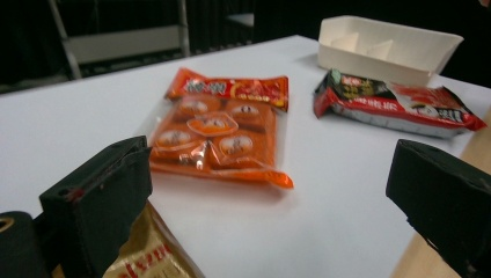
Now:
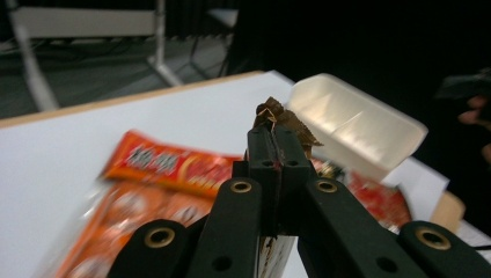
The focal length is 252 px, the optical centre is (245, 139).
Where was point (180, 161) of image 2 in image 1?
[228, 86]
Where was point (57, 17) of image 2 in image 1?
[98, 42]
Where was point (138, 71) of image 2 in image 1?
hidden
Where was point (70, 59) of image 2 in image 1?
hidden
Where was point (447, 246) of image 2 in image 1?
on the gripper
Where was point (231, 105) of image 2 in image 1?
[264, 57]
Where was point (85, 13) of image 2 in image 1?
[120, 35]
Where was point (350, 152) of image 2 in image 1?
[387, 66]
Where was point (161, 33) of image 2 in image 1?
[187, 43]
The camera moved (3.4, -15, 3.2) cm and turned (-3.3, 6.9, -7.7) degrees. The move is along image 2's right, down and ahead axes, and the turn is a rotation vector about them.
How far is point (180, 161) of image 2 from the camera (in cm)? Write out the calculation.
Same point in image 1: (228, 86)
Lens distortion: small
Without the rotation = (228, 86) rotated by (3.3, -6.9, 7.7) degrees = (205, 66)
Parallax in y = 66 - 161 = -95 px
Pixels from centre = 66 - 139 = -73 px
Depth = (focal length × move down - pixels from centre × move ahead) / parallax = (252 × (-15) - (-73) × 3.2) / (-95) = (-3780 - (-233.6)) / (-95) = -3546.4 / (-95) = 37.3 cm
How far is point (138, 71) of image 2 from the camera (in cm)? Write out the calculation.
Same point in image 1: hidden, so can't triangulate
Depth by eye ≈ 179.2 cm
